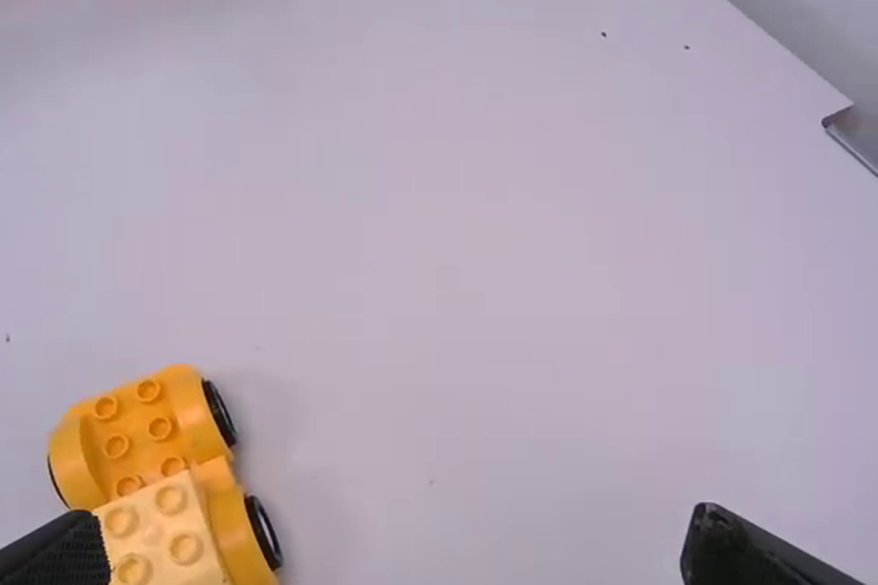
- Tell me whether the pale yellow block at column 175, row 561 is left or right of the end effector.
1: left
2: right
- 1
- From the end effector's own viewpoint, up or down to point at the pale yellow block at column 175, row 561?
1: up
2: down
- 2
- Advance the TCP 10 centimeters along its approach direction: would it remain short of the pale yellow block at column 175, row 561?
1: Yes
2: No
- 2
